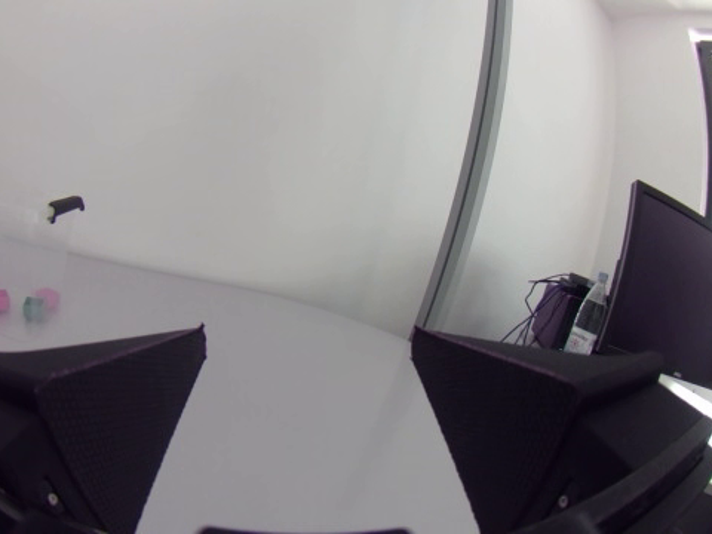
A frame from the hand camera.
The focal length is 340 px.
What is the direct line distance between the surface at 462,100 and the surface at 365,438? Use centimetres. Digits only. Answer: 94.9
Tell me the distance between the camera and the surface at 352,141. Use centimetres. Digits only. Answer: 81.0
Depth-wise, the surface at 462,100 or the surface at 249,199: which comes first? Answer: surface at 249,199
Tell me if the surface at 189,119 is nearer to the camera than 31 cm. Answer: No
